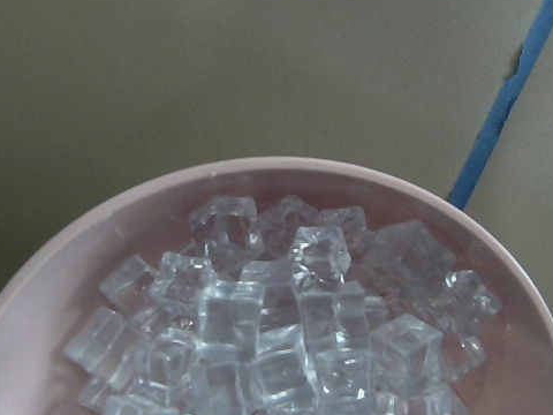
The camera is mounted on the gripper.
Pixel x=393, y=93 and the pink bowl at x=21, y=344 are 18.6 cm apart.
Pixel x=46, y=59 and pixel x=20, y=330 are 12.5 cm apart.
Pixel x=262, y=280 and pixel x=403, y=129 are 10.7 cm apart.
Pixel x=25, y=164 and pixel x=33, y=5 are 6.9 cm apart.
Measured from the camera, the farther of the pink bowl at x=21, y=344 and pixel x=393, y=93 is pixel x=393, y=93.
Pixel x=46, y=59 is more remote from the camera than pixel x=20, y=330 by 6.7 cm.
Relative to the camera, pixel x=25, y=164 sits at a depth of 24.7 cm.
